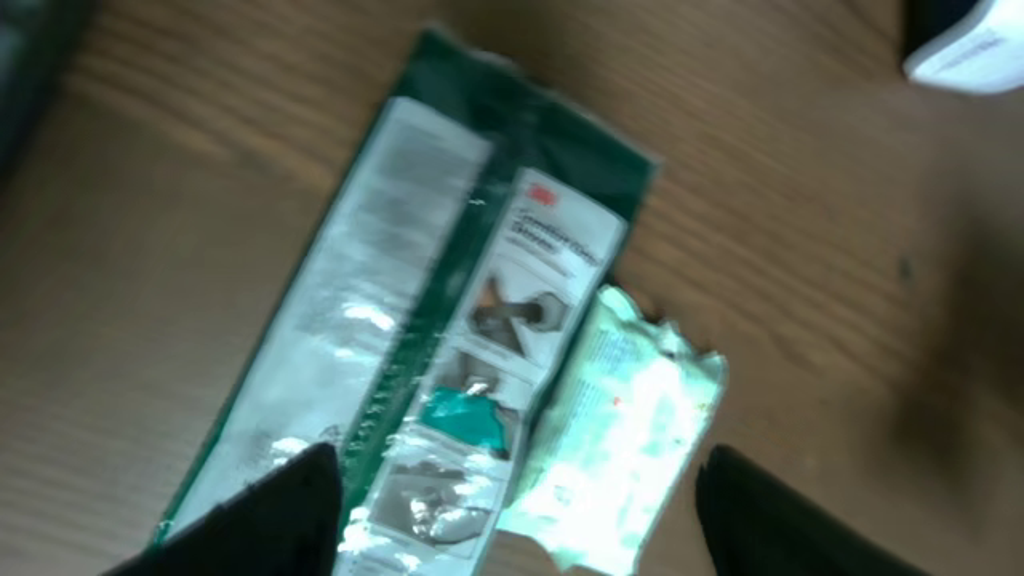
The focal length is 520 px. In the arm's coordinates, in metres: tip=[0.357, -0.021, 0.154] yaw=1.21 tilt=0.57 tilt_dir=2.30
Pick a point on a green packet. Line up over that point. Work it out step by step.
Green packet: pixel (474, 231)
Going straight down, the gripper lands at: (421, 375)
Offset right in the image ≈ 0.023 m
Offset up in the image ≈ 0.066 m
Image right, in the arm's axes = (cos(yaw), sin(yaw)) = (cos(1.21), sin(1.21)) = (0.353, 0.936)
Image up, in the arm's axes = (-sin(yaw), cos(yaw)) = (-0.936, 0.353)
Move = offset right × image right + offset up × image up = 0.023 × (0.353, 0.936) + 0.066 × (-0.936, 0.353) = (-0.054, 0.045) m
Goal = tip + move = (0.357, -0.021) + (-0.054, 0.045) = (0.303, 0.024) m
Distance to move = √((-0.054)² + 0.045²) = 0.070 m
Lined up before moving (within 0.02 m)? 0.070 ≥ 0.02, so no
